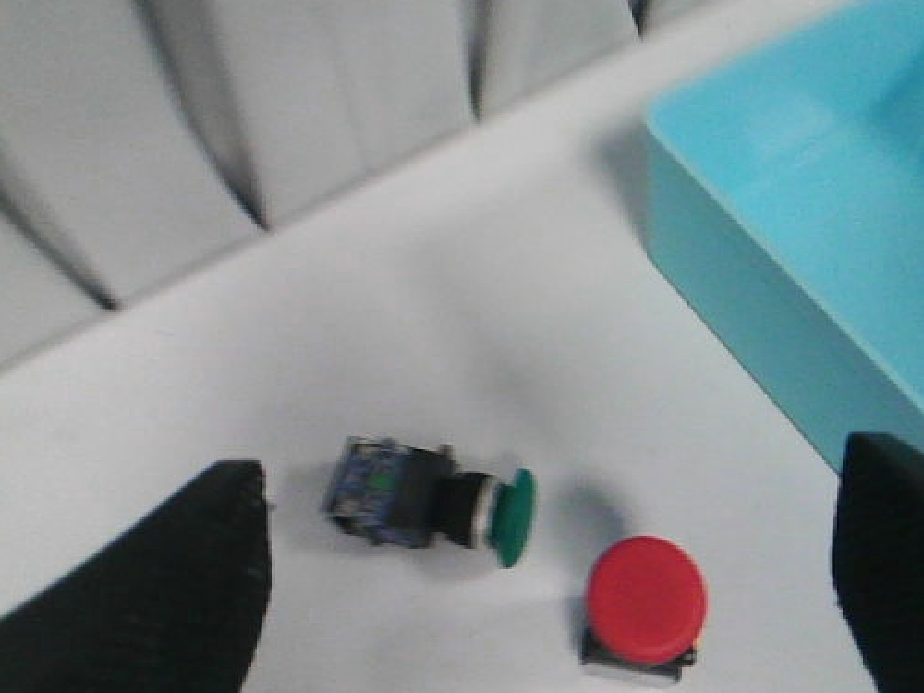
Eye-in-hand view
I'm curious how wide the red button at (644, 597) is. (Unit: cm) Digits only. 3.7
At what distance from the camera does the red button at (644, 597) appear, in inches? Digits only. 11.3
